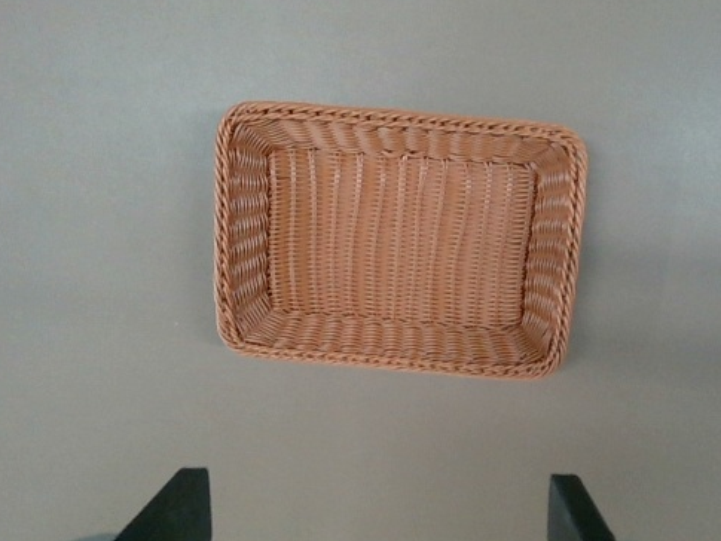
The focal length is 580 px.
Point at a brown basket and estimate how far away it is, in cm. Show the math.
Pixel: (397, 240)
Opposite edges: (216, 224), (576, 255)
Apparent size = √((576 - 216)² + (255 - 224)²) = 361 px
Actual size ≈ 34.2 cm
Depth = focal length · actual size / apparent size = 580 · 34.2 / 361 = 54.9 cm
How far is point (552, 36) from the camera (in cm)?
56.6
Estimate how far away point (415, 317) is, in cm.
62.0
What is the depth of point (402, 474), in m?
0.660
